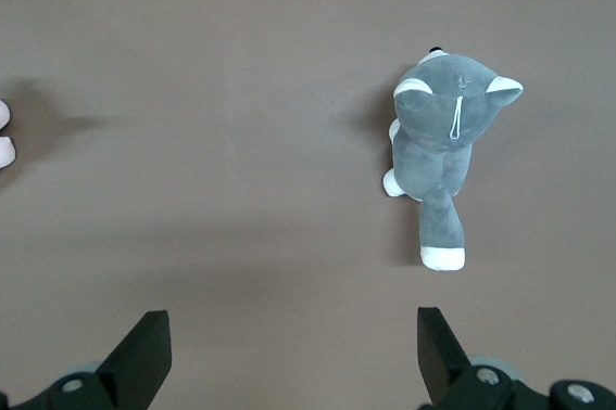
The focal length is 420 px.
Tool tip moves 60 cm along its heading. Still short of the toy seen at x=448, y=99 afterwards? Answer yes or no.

no

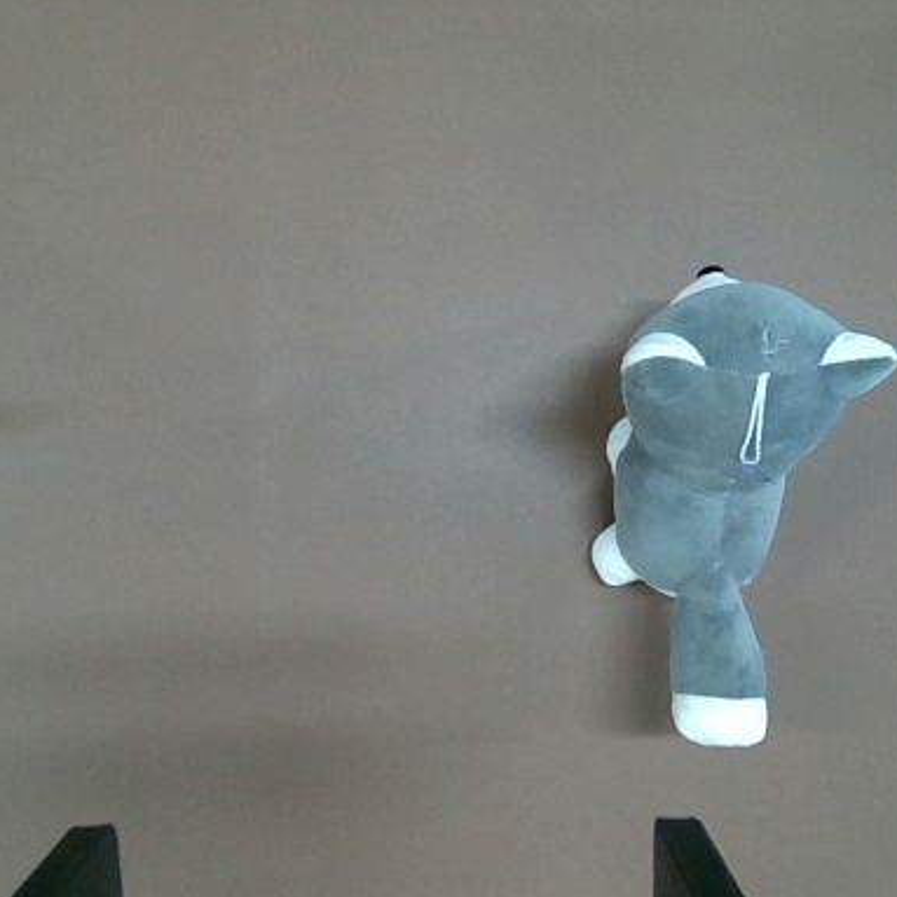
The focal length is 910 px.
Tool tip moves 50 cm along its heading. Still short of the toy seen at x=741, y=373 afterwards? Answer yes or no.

no

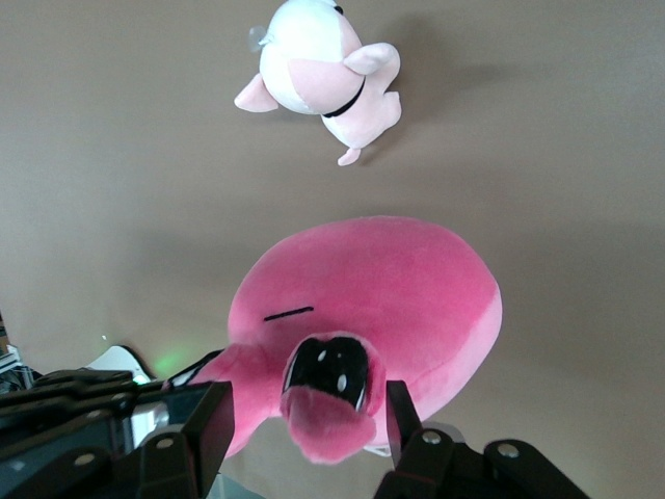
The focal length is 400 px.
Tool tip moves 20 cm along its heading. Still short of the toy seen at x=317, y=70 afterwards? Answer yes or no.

yes

